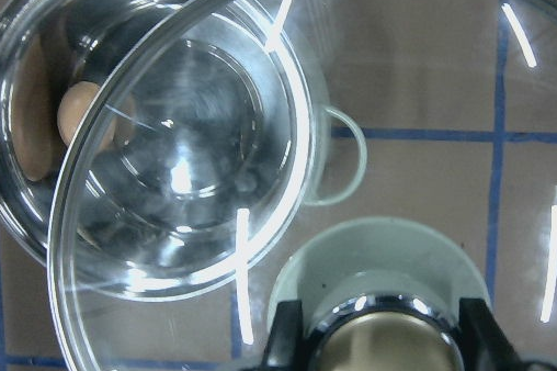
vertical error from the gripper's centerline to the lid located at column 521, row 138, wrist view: 27 millimeters up
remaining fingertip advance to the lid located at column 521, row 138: 318 millimeters
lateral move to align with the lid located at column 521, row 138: 153 millimeters right
